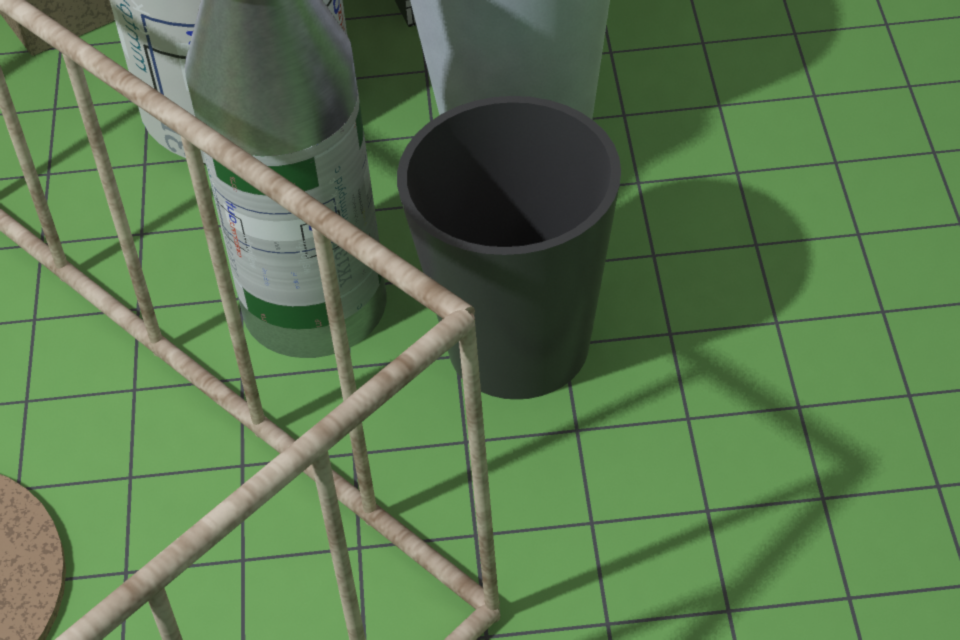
Tell me the distance between the camera and the cup @ (514, 200). Report lengths in mm. approximately 578 mm
Work out how far the spot at pixel (562, 177) is from the camera's viewpoint. Report lengths in mm. approximately 565 mm
What distance is the spot at pixel (429, 320) from the camera at, in mm? approximately 602 mm
Okay, the spot at pixel (274, 17) versus the spot at pixel (499, 188): which one's closer to the camera? the spot at pixel (274, 17)
Compute the depth difference, the spot at pixel (38, 38) minus the spot at pixel (255, 444). Report lengths in mm. approximately 126 mm
I need to know if the spot at pixel (62, 149) is closer than 400 mm to the camera. Yes or no? no
Between the cup @ (514, 200) and the spot at pixel (274, 17), what's the distance, in mm? approximately 115 mm
The spot at pixel (255, 444) and the spot at pixel (38, 38): distance, in mm? approximately 221 mm
